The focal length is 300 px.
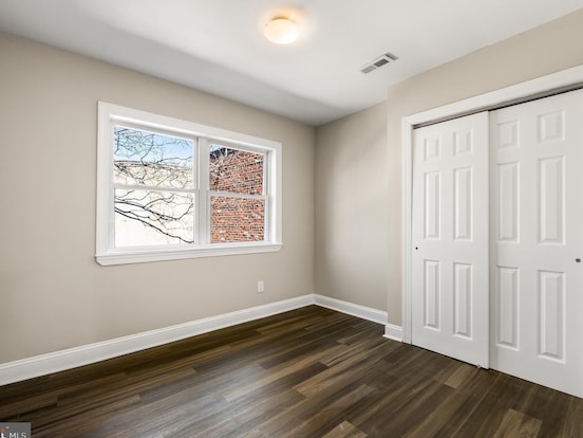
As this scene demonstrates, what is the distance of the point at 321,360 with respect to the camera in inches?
102

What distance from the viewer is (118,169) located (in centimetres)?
285

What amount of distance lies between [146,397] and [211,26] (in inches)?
106

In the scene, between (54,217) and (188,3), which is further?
(54,217)

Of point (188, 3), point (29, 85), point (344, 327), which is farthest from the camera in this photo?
point (344, 327)

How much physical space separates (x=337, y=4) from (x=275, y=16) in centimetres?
43

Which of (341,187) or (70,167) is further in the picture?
(341,187)

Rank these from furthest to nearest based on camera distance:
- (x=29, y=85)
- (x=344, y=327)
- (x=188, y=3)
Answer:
(x=344, y=327) > (x=29, y=85) > (x=188, y=3)

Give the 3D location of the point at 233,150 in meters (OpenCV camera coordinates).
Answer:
(-0.71, -0.84, 3.69)

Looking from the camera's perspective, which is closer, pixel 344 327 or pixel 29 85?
pixel 29 85

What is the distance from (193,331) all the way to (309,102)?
9.52ft

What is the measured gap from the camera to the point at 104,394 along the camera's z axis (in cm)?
209

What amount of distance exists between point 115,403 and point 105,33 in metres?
2.67

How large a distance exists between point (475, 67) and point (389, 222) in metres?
1.55

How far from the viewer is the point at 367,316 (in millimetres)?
3658

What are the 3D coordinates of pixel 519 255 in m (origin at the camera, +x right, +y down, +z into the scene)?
(1.79, 0.29, 2.30)

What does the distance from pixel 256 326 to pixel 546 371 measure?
2.62 metres

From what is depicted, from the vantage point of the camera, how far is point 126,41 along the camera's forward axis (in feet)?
7.84

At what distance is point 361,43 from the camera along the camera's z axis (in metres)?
2.39

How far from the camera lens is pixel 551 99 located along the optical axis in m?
2.15

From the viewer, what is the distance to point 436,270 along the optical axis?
276cm

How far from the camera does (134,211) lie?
294 cm

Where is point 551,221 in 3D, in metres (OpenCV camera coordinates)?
(1.90, 0.02, 2.14)
